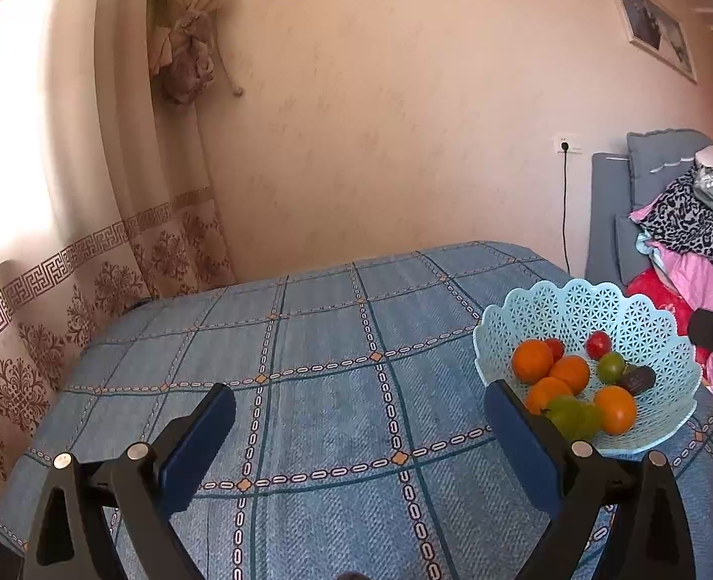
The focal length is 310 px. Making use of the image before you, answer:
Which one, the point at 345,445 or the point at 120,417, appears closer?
the point at 345,445

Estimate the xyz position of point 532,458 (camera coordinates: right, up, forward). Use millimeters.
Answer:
(49, -46, 67)

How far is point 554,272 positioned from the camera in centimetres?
41.4

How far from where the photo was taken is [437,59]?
925 millimetres

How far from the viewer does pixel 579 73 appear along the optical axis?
35.92 inches

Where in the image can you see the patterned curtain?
(59, 286)

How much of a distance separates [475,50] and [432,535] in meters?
1.414

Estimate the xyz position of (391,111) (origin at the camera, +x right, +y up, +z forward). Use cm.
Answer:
(12.6, 66.1, 101.0)

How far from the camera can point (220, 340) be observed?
1.277 feet

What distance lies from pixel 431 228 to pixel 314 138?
57.1 centimetres

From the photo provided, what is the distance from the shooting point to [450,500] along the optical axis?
0.171 m

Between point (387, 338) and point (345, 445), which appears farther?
point (387, 338)

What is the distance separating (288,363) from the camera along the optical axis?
334 mm

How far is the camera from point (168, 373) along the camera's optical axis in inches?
13.01

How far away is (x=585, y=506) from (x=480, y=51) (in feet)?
4.592

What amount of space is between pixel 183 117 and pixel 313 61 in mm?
510

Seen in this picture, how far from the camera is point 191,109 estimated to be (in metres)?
0.877

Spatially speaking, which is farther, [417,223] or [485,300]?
[417,223]
